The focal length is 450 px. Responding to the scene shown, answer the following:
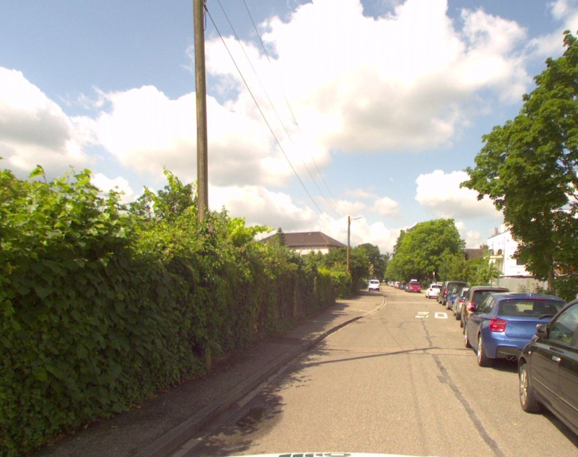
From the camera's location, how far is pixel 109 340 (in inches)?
197

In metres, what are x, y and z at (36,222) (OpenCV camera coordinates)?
(-2.38, -0.03, 4.42)

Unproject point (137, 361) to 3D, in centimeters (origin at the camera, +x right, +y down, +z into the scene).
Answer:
(-184, 161, 544)

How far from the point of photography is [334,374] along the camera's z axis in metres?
7.44

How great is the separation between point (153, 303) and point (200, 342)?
1800 mm

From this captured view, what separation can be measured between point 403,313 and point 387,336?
10.6m

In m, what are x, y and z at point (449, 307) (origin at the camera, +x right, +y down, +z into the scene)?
(9.69, 4.73, 26.41)

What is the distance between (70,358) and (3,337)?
0.79 meters

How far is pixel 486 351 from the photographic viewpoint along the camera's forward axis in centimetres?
796

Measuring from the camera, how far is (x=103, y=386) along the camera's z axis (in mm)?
4745

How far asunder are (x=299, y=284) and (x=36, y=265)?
13.5m

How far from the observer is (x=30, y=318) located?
154 inches

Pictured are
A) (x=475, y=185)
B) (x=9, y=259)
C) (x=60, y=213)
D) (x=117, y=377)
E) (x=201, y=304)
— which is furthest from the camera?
(x=475, y=185)

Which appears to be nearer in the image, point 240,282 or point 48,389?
point 48,389

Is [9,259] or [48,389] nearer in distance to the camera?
[9,259]

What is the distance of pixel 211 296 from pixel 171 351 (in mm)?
1167

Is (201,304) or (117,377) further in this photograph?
(201,304)

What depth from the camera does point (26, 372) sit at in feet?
12.7

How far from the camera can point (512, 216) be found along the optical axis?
27.6m

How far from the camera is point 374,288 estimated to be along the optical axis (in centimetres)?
6930

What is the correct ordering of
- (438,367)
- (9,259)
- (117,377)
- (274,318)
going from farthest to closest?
(274,318) → (438,367) → (117,377) → (9,259)

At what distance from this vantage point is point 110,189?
4923 mm

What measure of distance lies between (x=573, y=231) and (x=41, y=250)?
25.5m
